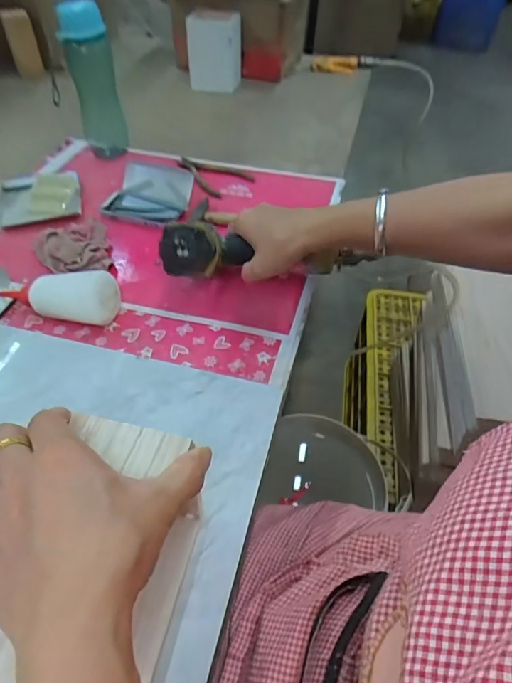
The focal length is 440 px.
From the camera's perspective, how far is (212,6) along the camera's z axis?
1.018 meters

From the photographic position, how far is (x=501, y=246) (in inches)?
14.32

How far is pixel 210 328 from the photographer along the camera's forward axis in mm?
551

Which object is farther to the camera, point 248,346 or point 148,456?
point 248,346

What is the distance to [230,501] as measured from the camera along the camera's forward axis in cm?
39.3

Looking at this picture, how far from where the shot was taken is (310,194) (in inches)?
33.31

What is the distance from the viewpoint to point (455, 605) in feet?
0.545

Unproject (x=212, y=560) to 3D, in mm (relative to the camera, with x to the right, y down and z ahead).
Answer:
(-36, 178, 357)

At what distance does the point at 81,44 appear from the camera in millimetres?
724

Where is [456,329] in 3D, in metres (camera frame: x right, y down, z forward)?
(0.283, -0.018, 0.618)

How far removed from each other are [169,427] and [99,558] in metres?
0.248

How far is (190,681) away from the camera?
0.313 meters

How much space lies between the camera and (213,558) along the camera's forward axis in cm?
35.8

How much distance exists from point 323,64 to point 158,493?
4.508 ft

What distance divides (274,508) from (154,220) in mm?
473

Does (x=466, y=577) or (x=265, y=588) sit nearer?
(x=466, y=577)

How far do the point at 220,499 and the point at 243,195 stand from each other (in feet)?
1.834

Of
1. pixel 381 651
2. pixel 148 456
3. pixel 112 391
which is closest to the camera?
pixel 381 651

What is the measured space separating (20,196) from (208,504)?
643 millimetres

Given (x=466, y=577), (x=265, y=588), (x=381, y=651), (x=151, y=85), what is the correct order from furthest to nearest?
(x=151, y=85) > (x=265, y=588) > (x=381, y=651) > (x=466, y=577)

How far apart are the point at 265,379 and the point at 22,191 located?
0.572 meters

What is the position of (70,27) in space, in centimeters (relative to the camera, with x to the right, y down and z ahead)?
(-29.4, -49.9, 69.7)

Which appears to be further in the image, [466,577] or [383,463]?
[383,463]
